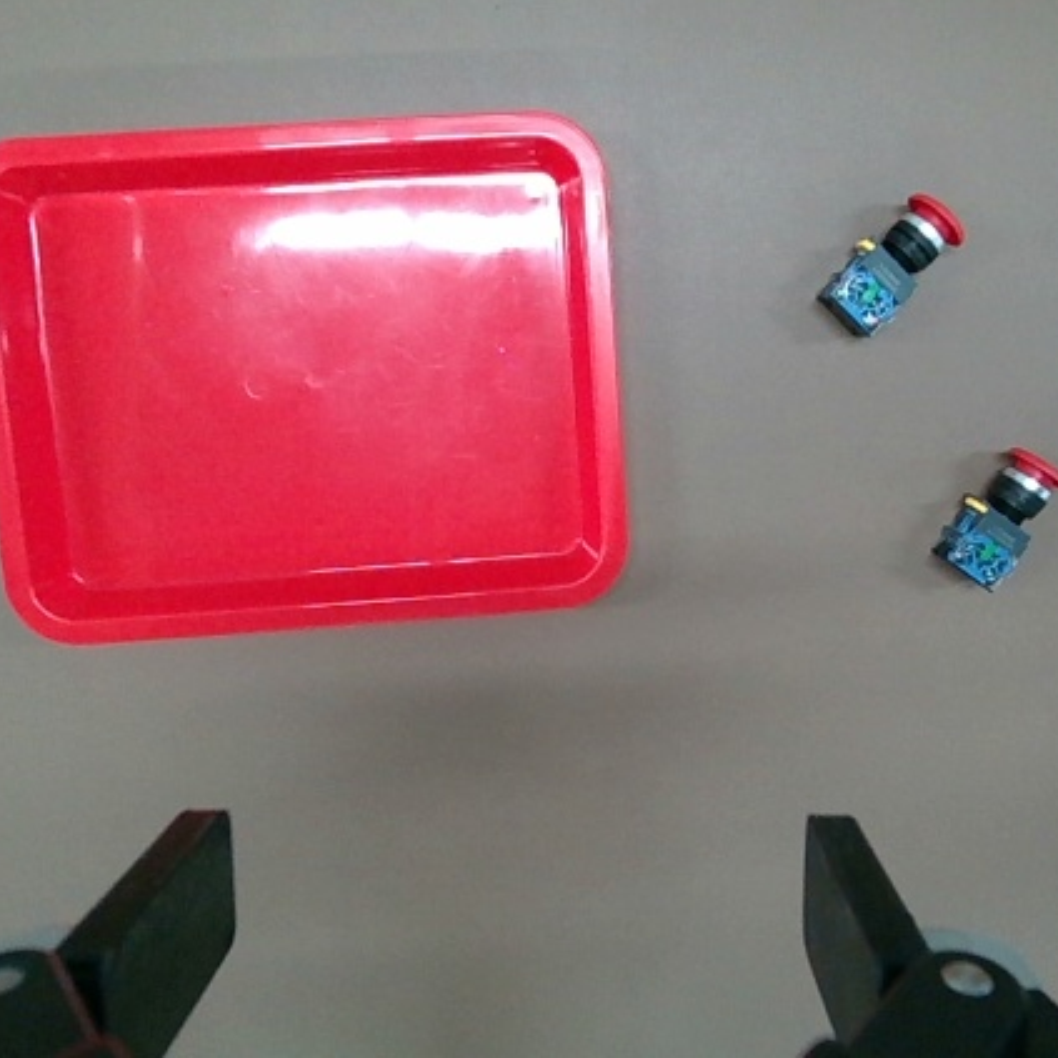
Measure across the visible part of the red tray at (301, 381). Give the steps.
True size: about 26.1 cm
Opposite edges: (275, 125), (309, 624)
Size in the image = sqrt((309 - 275)^2 + (624 - 125)^2) = 500 px
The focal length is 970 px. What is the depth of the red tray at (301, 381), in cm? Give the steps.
Depth = focal length * true size / size in the image = 970 * 26.1 / 500 = 50.6 cm
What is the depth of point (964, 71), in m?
0.538
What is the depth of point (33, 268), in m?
0.516
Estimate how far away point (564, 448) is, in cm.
54.8
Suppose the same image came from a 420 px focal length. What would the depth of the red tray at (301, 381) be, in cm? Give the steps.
Depth = focal length * true size / size in the image = 420 * 26.1 / 500 = 21.9 cm
